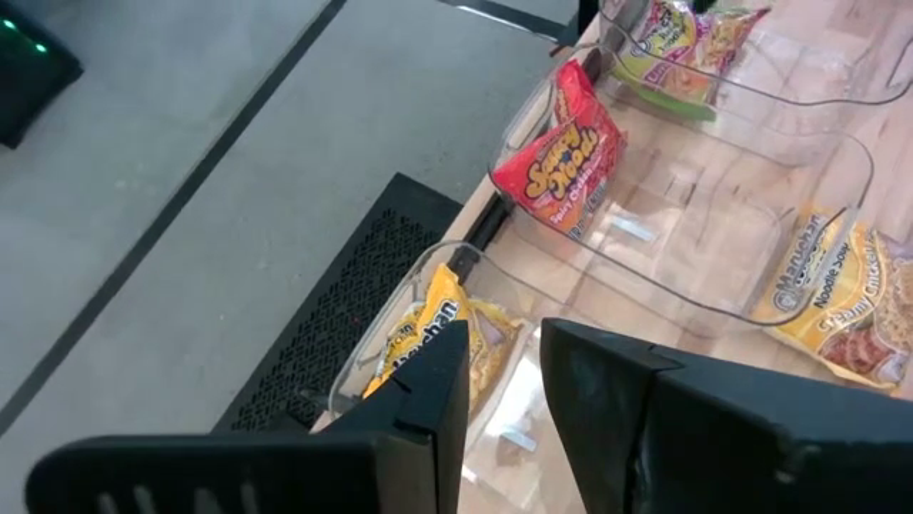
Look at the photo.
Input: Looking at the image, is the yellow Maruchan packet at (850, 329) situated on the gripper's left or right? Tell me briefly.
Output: Looks like right.
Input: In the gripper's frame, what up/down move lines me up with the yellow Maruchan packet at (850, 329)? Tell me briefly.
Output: You'd move 0.116 metres down.
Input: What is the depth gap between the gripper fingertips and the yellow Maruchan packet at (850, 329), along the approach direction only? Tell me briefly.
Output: 0.222 metres forward.
